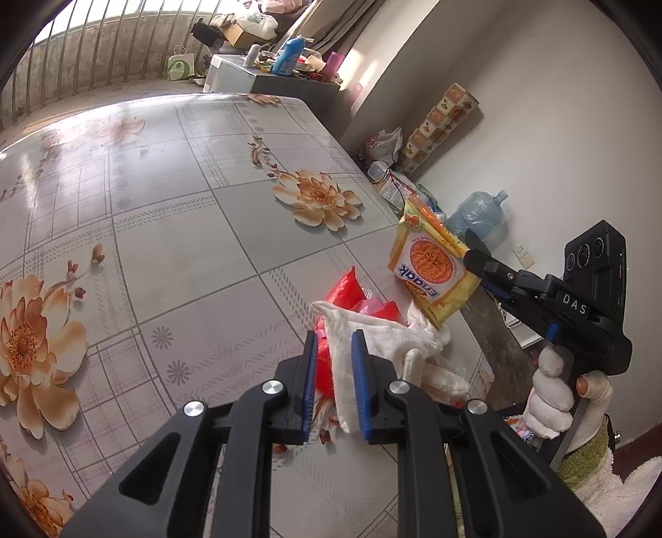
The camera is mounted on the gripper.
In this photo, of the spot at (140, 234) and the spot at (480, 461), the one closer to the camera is the spot at (480, 461).
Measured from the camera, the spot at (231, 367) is 5.8 inches away.
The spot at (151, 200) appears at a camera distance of 7.0 inches.
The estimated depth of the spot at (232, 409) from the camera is 2.8 inches.
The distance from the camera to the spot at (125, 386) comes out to 4.2 inches.
